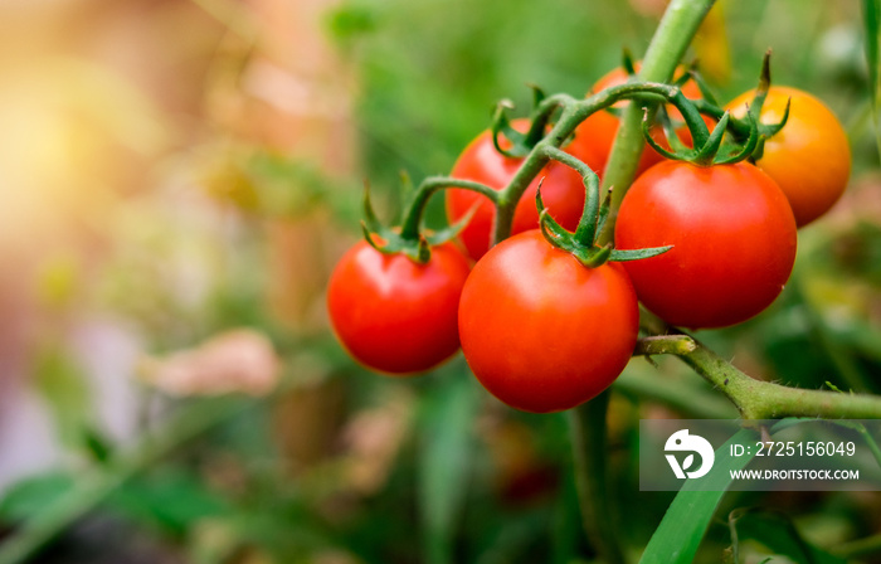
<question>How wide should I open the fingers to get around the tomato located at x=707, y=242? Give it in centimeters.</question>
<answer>4.0 cm</answer>
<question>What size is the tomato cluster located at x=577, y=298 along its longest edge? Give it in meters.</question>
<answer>0.120 m</answer>
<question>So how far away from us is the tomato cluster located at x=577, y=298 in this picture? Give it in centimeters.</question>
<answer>20.1 cm</answer>
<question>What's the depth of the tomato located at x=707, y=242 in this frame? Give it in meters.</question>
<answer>0.204 m</answer>
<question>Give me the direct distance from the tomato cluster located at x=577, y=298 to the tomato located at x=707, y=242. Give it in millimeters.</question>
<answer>32 mm</answer>
